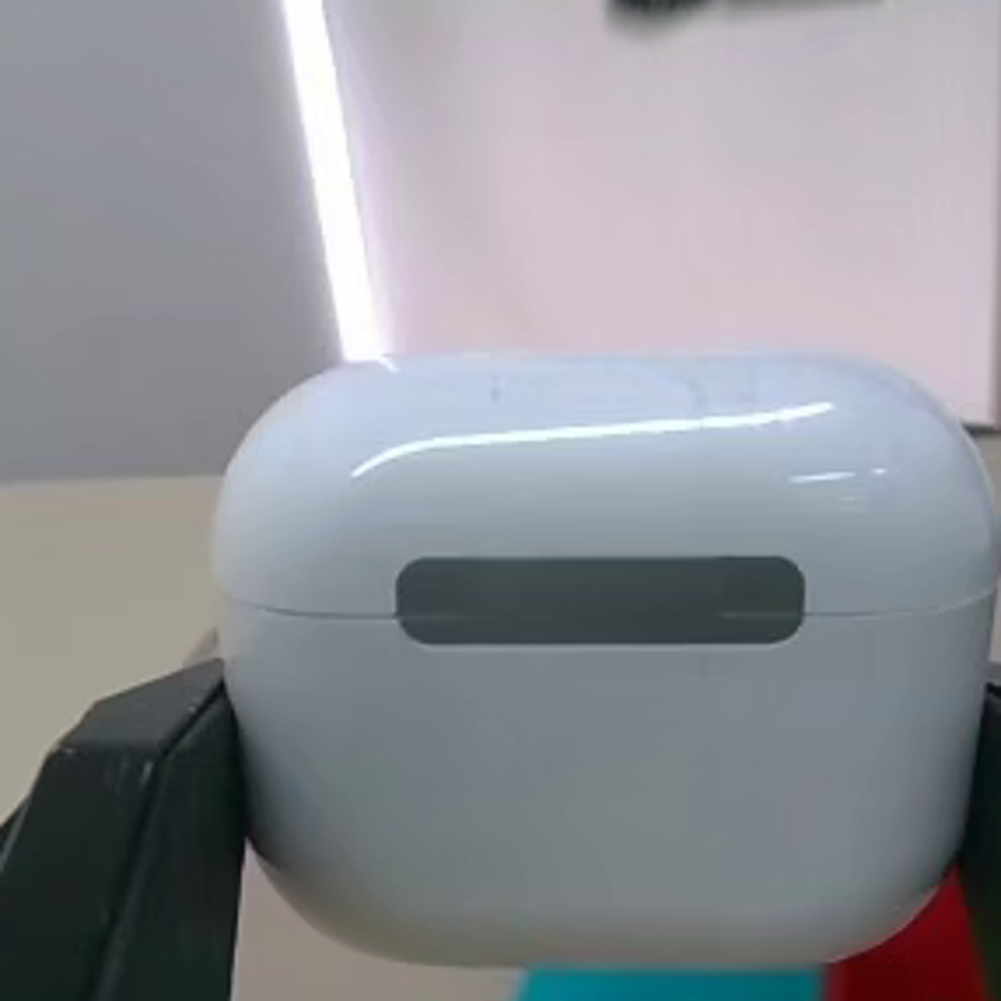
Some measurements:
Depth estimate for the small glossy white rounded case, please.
86 mm

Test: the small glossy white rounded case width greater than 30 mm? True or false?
True

